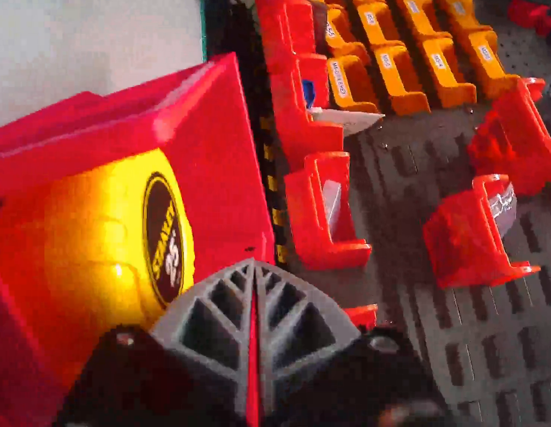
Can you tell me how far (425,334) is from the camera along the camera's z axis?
0.479m

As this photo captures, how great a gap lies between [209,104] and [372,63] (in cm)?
50.5

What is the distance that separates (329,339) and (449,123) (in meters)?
0.569

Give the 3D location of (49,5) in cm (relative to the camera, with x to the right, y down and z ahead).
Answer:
(-10.1, -9.1, 13.7)

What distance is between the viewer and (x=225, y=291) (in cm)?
10.5

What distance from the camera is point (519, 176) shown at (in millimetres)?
437

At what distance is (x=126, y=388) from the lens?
2.57 inches

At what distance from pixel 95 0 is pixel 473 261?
38.8 cm

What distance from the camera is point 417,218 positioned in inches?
20.70

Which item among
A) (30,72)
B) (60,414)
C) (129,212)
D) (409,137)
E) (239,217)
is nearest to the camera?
(60,414)

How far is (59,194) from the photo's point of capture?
9.2cm

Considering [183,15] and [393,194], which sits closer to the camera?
[183,15]

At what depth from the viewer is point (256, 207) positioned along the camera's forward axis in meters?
0.194

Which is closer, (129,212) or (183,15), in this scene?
(129,212)

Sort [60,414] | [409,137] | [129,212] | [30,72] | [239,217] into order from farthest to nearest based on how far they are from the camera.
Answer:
1. [409,137]
2. [239,217]
3. [30,72]
4. [129,212]
5. [60,414]

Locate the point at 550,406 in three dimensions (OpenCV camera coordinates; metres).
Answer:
(0.355, 0.255, 0.427)

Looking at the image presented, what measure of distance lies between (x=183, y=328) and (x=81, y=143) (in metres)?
0.051

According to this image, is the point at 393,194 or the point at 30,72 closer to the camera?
the point at 30,72

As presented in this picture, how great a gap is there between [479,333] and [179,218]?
471 mm

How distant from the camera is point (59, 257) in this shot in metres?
0.090

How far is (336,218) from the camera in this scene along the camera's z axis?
466 millimetres

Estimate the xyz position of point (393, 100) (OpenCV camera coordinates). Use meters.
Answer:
(0.172, -0.160, 0.509)
